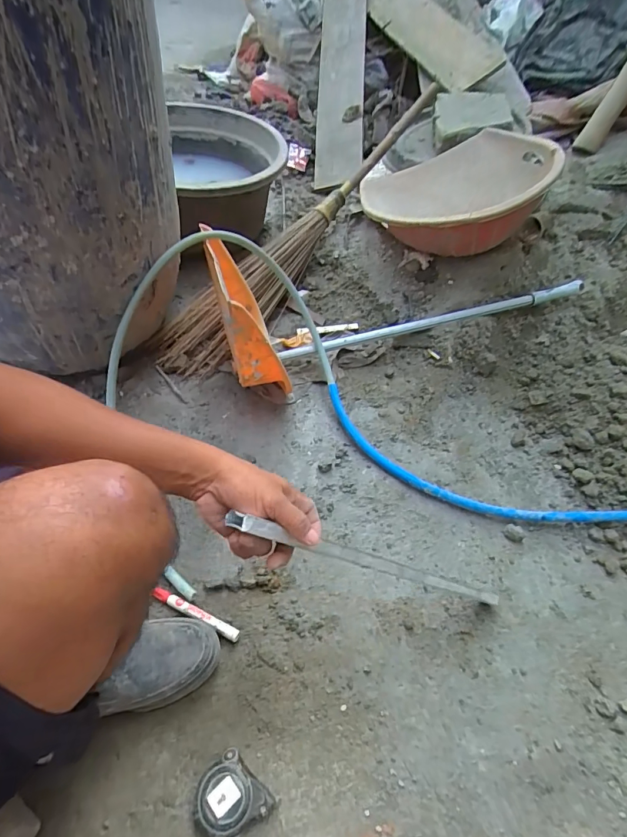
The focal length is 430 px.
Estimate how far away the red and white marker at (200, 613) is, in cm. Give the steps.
Edges: (154, 589), (239, 638)
Physical span across the view ≈ 14.2 cm
Span in pixels = √((239 - 154)² + (638 - 589)²) = 98 px
Distance = focal length · physical span / span in pixels = 430 · 14.2 / 98 = 62.3 cm
